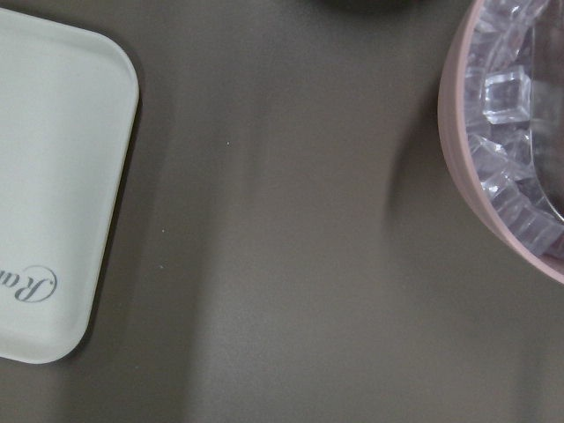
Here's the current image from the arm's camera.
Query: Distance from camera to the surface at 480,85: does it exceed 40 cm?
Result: No.
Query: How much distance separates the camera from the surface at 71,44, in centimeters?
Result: 27.1
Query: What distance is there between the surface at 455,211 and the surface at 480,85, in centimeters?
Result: 9.8
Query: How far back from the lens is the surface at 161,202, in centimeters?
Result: 28.3
